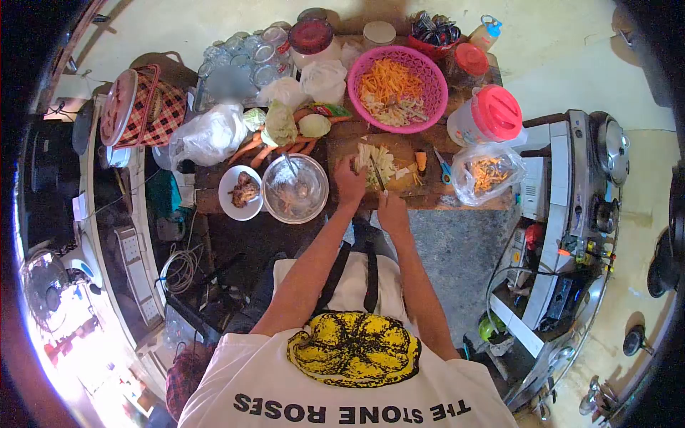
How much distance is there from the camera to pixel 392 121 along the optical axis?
55.5cm

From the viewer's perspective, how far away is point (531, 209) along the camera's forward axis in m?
1.18

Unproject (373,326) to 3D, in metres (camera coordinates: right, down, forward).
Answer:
(0.033, 0.170, 0.305)

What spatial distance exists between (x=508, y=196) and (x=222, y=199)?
35.24 inches

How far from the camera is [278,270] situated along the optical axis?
499 millimetres

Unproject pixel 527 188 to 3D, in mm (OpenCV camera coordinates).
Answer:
(1267, -192, 1193)

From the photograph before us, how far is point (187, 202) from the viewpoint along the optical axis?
113.3 centimetres

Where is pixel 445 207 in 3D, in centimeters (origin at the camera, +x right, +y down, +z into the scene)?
(27.8, -2.4, 60.8)

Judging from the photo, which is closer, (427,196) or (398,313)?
(398,313)

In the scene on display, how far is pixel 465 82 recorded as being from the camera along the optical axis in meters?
0.48

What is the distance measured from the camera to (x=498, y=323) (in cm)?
127.7

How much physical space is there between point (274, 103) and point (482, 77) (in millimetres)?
580

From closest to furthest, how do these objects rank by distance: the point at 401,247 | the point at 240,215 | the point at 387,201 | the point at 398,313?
the point at 398,313
the point at 401,247
the point at 387,201
the point at 240,215

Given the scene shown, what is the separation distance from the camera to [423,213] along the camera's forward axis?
133.5 cm

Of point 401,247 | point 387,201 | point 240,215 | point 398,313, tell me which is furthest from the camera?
point 240,215

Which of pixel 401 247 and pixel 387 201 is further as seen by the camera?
pixel 387 201

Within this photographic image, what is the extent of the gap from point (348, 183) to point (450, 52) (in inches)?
18.99

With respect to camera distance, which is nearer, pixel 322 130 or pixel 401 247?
pixel 401 247

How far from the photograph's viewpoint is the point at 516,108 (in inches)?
13.28

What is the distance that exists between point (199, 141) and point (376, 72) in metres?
0.51

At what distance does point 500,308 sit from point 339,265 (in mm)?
1554

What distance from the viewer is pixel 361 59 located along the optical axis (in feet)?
1.57

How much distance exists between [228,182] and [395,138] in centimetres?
49.4
